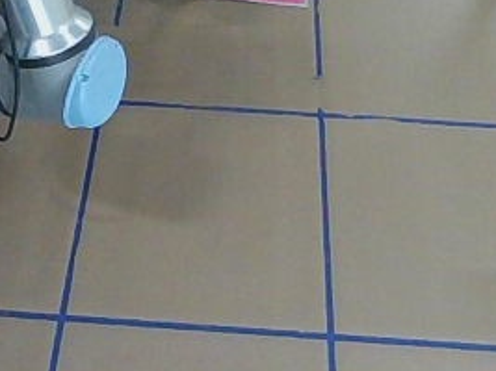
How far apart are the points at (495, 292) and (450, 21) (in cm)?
57.2
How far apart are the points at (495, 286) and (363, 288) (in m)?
0.203
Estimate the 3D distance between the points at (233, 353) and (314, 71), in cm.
55.9
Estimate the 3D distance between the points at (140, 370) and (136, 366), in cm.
0.7
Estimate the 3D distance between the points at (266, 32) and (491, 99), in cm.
43.7
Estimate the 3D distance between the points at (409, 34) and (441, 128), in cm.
22.9
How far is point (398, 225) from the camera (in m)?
1.109
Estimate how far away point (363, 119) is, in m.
1.228
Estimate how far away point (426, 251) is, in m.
1.083
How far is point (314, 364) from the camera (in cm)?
98.0
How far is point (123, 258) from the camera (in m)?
1.074
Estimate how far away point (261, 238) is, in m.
1.094
